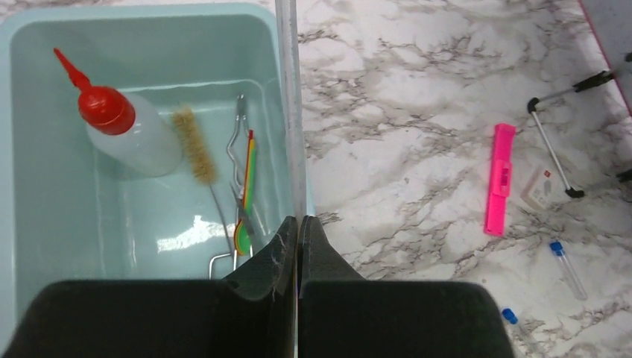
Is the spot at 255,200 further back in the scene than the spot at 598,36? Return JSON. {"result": false}
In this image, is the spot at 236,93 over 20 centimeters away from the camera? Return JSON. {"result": true}
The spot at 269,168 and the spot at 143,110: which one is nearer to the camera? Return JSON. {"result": "spot at 143,110"}
